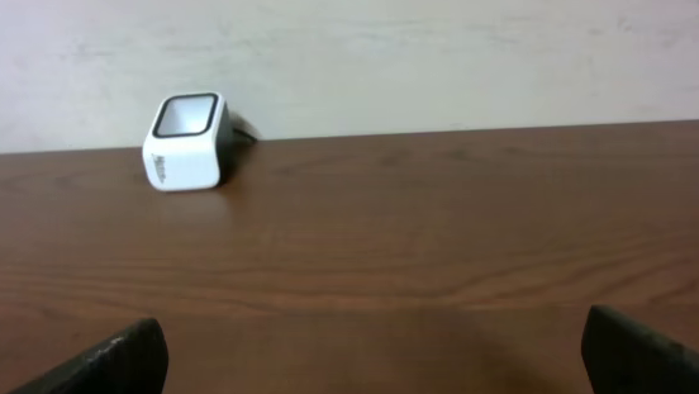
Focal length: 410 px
- What distance separates point (x=486, y=61) from the camera? I need it in cm. A rough figure will do. Leave out the unit.
= 54
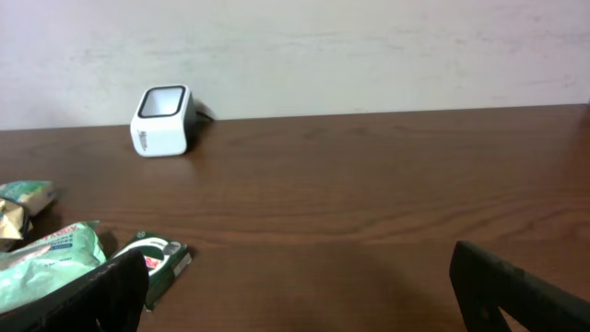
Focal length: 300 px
- What distance separates point (x=236, y=56) from the camera? I need it in cm. A rough figure will do. Leave out the unit.
= 55
